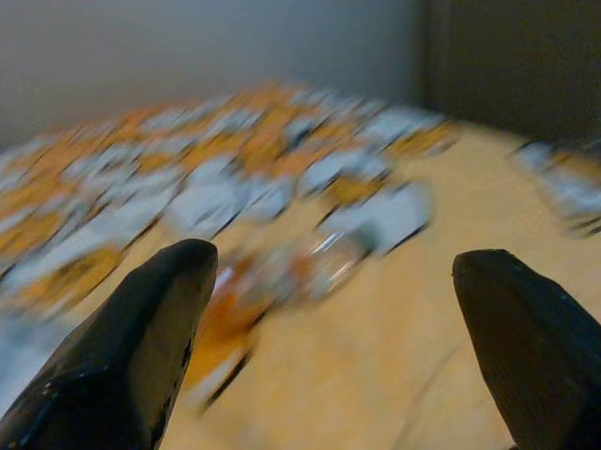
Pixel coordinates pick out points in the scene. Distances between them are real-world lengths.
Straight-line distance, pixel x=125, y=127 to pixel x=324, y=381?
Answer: 1001 millimeters
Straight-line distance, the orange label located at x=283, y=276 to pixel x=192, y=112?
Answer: 871 millimeters
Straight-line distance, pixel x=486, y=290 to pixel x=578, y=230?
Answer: 354 millimeters
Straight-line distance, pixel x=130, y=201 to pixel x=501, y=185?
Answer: 527 millimeters
